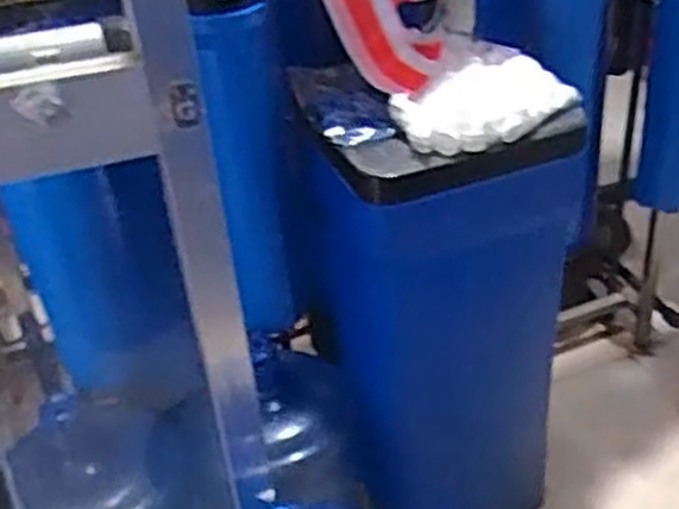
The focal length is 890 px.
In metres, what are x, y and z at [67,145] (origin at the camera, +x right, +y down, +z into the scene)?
(-0.236, -0.098, 0.834)

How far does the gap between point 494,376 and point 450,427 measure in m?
0.150

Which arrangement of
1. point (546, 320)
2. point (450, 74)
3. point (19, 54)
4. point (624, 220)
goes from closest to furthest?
point (19, 54) < point (450, 74) < point (546, 320) < point (624, 220)

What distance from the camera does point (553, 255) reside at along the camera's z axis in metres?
1.229

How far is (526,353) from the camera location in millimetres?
1381

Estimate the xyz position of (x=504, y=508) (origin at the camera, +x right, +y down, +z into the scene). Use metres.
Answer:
(0.295, 0.445, 1.548)

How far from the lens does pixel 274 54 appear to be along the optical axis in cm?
112.7

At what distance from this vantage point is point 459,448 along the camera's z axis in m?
1.538

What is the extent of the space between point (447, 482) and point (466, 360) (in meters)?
0.266

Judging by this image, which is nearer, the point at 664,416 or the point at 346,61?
the point at 346,61

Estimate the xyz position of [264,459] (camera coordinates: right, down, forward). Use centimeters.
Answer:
(-9.2, 27.1, 122.0)

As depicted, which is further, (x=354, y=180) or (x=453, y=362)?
(x=453, y=362)

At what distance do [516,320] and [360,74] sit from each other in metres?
0.464

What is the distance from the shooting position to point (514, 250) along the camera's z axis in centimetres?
121.3

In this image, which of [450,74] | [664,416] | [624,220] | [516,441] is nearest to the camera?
[450,74]

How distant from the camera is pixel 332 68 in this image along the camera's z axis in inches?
44.28

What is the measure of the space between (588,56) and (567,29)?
0.242 feet

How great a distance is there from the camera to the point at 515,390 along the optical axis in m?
1.438

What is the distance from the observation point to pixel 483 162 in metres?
1.072

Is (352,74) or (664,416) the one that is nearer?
(352,74)

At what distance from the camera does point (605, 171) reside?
2410mm

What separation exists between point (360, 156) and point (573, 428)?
85.7 cm

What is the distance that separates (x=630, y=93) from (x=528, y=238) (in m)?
1.248
